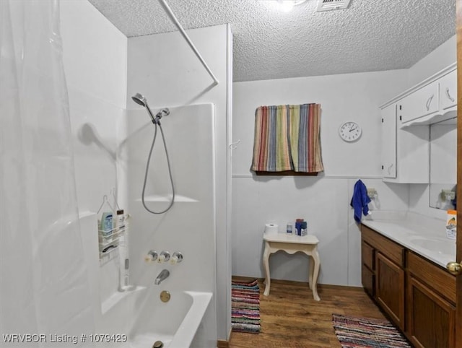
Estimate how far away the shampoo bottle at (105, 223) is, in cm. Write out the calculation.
Endpoints: (106, 212), (106, 235)
Actual span: about 16.3 cm
Span in pixels = 235 - 212 = 23 px
Focal length: about 220 px
Distance = focal length * actual span / span in pixels = 220 * 16.3 / 23 = 155.9 cm
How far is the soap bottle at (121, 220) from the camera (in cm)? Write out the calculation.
Endpoints: (120, 209), (120, 231)
Actual span: about 17.9 cm
Span in pixels = 231 - 209 = 22 px
Distance = focal length * actual span / span in pixels = 220 * 17.9 / 22 = 179.0 cm
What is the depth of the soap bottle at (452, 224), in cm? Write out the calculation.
Endpoints: (451, 209), (450, 238)
Actual span: about 22.5 cm
Span in pixels = sqrt((451 - 450)^2 + (238 - 209)^2) = 29 px
Distance = focal length * actual span / span in pixels = 220 * 22.5 / 29 = 170.7 cm
